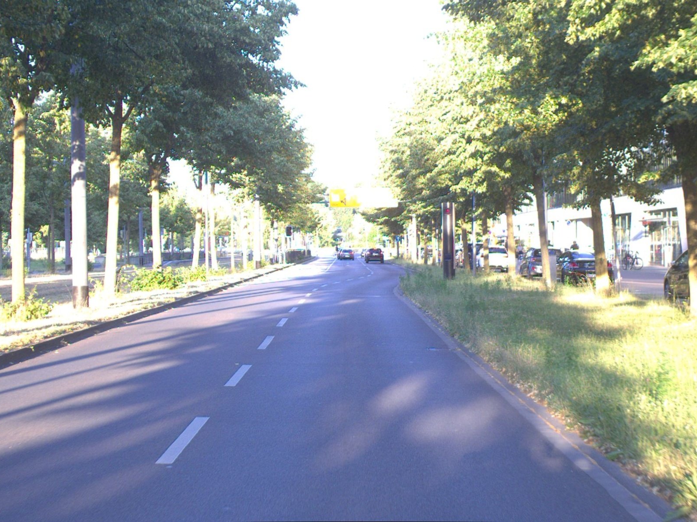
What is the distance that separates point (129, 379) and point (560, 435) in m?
6.05

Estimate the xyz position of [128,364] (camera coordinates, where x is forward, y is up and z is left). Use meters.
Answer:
(18.66, -1.29, 2.74)

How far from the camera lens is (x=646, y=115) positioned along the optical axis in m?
23.7

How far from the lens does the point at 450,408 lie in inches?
553

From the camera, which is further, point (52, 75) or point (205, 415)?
point (52, 75)

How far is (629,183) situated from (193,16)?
9548mm

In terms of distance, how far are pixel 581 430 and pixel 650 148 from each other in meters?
17.7

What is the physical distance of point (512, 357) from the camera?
61.0ft

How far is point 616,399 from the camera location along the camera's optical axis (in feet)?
37.9

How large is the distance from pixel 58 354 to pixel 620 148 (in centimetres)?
1307

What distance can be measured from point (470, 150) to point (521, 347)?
113ft

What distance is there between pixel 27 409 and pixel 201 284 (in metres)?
33.0

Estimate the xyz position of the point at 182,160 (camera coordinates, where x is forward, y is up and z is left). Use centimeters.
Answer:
(4707, 315, 523)

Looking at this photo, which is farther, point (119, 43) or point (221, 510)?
point (119, 43)

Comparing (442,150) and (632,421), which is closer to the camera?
(632,421)

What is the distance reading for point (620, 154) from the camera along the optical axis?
1132 inches

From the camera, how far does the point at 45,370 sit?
57.5 feet

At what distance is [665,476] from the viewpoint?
912cm

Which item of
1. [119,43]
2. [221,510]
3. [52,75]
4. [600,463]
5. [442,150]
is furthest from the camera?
[442,150]

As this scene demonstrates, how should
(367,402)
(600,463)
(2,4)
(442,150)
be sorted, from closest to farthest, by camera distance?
1. (600,463)
2. (367,402)
3. (2,4)
4. (442,150)

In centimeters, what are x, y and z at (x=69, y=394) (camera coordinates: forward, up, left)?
(1491, -133, 279)

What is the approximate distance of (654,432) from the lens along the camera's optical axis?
10.5 metres

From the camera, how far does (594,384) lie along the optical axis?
13.9 meters
